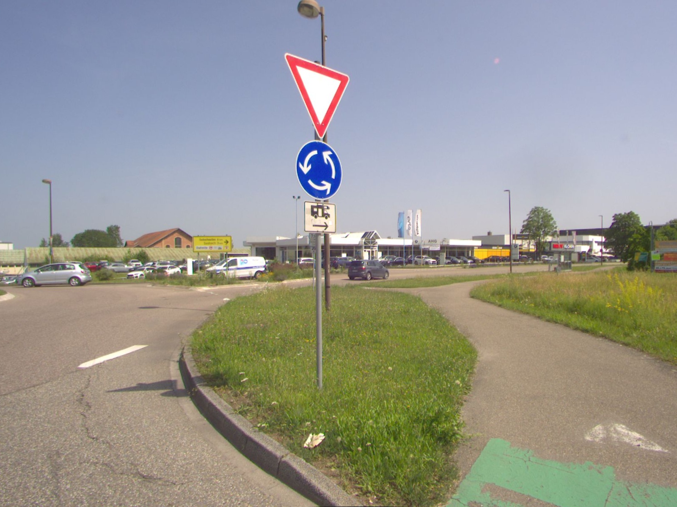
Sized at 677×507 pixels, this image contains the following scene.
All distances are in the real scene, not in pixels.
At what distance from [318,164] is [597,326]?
7.35 meters

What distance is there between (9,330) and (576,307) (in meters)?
13.0

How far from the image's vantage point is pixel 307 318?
9568 millimetres

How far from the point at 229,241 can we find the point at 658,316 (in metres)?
22.8

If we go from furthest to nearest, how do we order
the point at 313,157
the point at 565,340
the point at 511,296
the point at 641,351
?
the point at 511,296 > the point at 565,340 > the point at 641,351 > the point at 313,157

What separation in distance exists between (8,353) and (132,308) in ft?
21.3

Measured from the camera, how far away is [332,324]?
900 centimetres

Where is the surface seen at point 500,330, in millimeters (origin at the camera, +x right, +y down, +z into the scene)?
(3628, 1646, 9088)

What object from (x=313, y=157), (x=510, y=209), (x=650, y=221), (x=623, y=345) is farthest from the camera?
(x=510, y=209)

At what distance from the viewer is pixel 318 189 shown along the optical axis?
431 centimetres

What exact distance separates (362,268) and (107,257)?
66350 millimetres

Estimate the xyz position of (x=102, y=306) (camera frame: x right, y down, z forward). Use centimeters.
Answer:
(-738, 161, 1339)

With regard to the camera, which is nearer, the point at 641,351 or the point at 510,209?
the point at 641,351

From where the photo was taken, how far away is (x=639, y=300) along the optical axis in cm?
927

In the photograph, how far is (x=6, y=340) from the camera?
7.87m

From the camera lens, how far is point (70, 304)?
14.0 meters

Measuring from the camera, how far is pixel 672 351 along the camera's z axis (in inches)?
249

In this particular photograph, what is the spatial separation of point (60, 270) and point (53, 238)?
6.00 m

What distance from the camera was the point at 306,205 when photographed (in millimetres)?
4301

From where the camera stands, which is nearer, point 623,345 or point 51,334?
point 623,345

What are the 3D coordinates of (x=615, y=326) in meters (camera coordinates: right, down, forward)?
(5.85, 1.48, 8.44)

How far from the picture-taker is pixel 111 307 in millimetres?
13186

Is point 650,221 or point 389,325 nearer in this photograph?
point 389,325
